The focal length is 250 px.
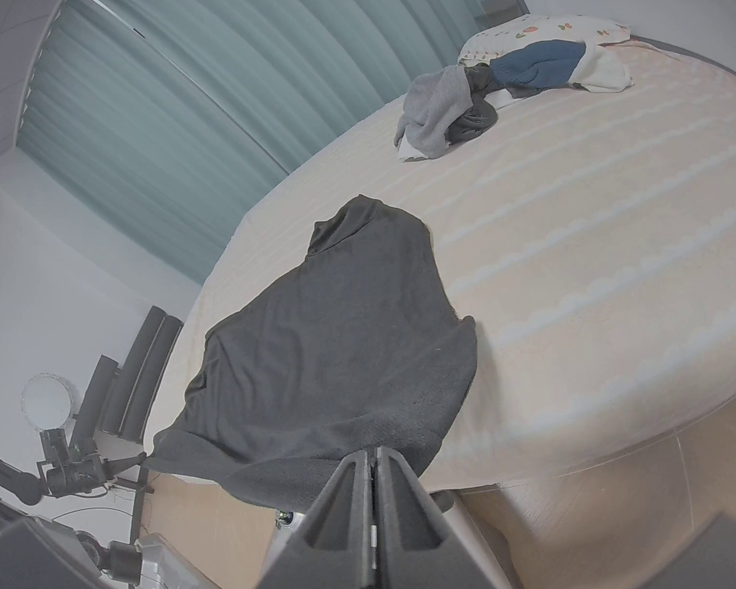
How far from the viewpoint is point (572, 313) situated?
169 mm

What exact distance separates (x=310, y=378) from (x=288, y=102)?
1.686 metres

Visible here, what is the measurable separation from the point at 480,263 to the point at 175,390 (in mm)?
851

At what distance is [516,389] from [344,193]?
579 millimetres

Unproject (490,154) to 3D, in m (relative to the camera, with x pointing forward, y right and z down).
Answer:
(0.357, 0.195, -0.228)

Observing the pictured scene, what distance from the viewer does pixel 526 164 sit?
299mm

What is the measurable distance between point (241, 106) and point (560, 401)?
1937 mm

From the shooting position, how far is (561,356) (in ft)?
0.517

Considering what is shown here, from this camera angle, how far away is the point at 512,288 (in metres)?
0.216

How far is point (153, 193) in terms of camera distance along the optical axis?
5.203ft

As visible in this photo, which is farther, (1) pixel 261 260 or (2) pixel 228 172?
(2) pixel 228 172

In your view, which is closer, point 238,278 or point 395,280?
point 395,280

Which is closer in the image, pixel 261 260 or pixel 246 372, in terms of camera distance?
pixel 246 372

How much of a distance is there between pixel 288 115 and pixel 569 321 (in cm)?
178.4

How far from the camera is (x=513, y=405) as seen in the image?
0.524ft

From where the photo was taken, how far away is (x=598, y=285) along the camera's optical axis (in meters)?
0.166

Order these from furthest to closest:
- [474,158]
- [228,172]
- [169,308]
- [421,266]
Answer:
1. [169,308]
2. [228,172]
3. [474,158]
4. [421,266]

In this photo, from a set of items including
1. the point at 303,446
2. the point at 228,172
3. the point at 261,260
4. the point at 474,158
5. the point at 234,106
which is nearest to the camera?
the point at 303,446

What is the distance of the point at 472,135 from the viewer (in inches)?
16.34

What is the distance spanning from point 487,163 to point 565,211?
0.170 meters

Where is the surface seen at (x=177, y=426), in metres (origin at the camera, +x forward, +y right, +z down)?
(0.428, -0.431, 0.282)

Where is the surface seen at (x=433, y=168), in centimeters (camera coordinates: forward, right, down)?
(42.9, 11.8, -22.9)

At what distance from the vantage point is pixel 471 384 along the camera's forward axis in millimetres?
187
